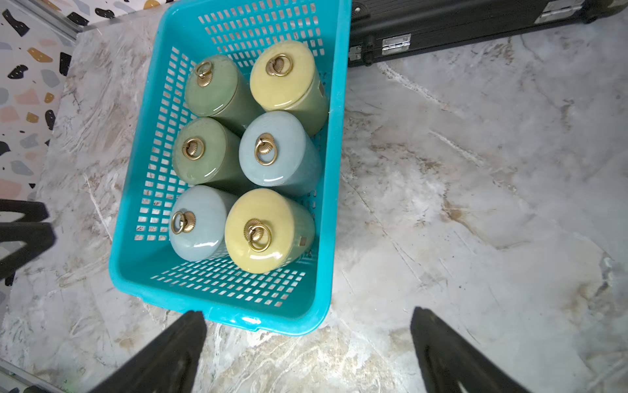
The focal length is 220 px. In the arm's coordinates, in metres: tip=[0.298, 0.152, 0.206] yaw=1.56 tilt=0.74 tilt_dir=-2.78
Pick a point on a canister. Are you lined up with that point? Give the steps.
Canister: at (269, 227)
Where the gripper would land if lowered straight down: (358, 273)
Offset right in the picture ≈ -0.071 m
Offset up in the picture ≈ 0.045 m
Picture right, in the arm's axes = (cos(yaw), sin(yaw)) = (cos(1.56), sin(1.56)) = (0.011, 1.000)
Picture up, in the arm's axes = (-sin(yaw), cos(yaw)) = (-1.000, 0.011)
Move = offset right · picture right + offset up · picture up = -0.071 · (0.011, 1.000) + 0.045 · (-1.000, 0.011) = (-0.046, -0.071) m
Target = tip + move = (0.298, 0.152) + (-0.046, -0.071) = (0.252, 0.081) m
Length of the move = √((-0.046)² + (-0.071)²) = 0.085 m
Lined up (within 0.02 m)? 0.085 ≥ 0.02, so no
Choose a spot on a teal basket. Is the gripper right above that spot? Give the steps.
Teal basket: at (280, 300)
Where the gripper would land if lowered straight down: (358, 273)
Offset right in the picture ≈ -0.068 m
Offset up in the picture ≈ -0.019 m
Picture right, in the arm's axes = (cos(yaw), sin(yaw)) = (cos(1.56), sin(1.56)) = (0.011, 1.000)
Picture up, in the arm's axes = (-sin(yaw), cos(yaw)) = (-1.000, 0.011)
Move = offset right · picture right + offset up · picture up = -0.068 · (0.011, 1.000) + (-0.019) · (-1.000, 0.011) = (0.018, -0.068) m
Target = tip + move = (0.298, 0.152) + (0.018, -0.068) = (0.316, 0.084) m
Length of the move = √(0.018² + (-0.068)²) = 0.070 m
Lined up (within 0.02 m)? 0.070 ≥ 0.02, so no
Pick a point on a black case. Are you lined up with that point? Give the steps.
Black case: at (395, 28)
Where the gripper would land if lowered straight down: (358, 273)
Offset right in the picture ≈ 0.058 m
Offset up in the picture ≈ 0.264 m
Picture right, in the arm's axes = (cos(yaw), sin(yaw)) = (cos(1.56), sin(1.56)) = (0.011, 1.000)
Picture up, in the arm's axes = (-sin(yaw), cos(yaw)) = (-1.000, 0.011)
Move = offset right · picture right + offset up · picture up = 0.058 · (0.011, 1.000) + 0.264 · (-1.000, 0.011) = (-0.263, 0.061) m
Target = tip + move = (0.298, 0.152) + (-0.263, 0.061) = (0.035, 0.213) m
Length of the move = √((-0.263)² + 0.061²) = 0.270 m
Lined up (within 0.02 m)? 0.270 ≥ 0.02, so no
